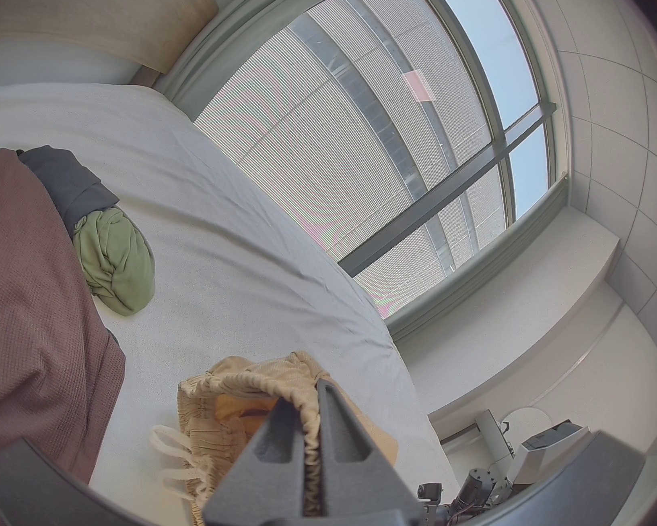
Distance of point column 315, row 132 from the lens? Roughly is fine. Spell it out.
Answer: forty-two inches
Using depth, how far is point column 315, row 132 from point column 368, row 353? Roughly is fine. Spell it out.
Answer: forty-five inches
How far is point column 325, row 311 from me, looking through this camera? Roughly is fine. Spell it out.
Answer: twenty-six inches
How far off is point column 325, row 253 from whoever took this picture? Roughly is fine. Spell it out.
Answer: fifty-one inches
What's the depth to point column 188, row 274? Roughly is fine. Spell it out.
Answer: eleven inches
